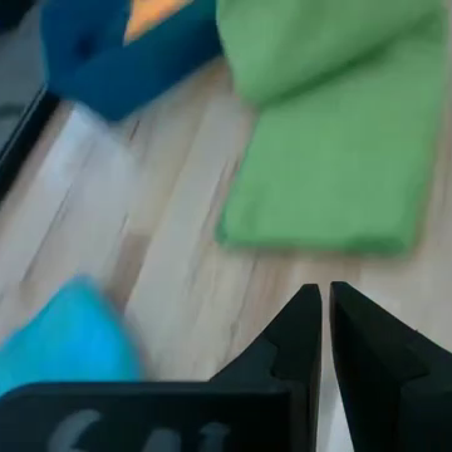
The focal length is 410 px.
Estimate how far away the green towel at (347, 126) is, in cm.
33.4
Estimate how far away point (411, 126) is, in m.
0.294
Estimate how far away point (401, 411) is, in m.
0.057
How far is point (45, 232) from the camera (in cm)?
38.9
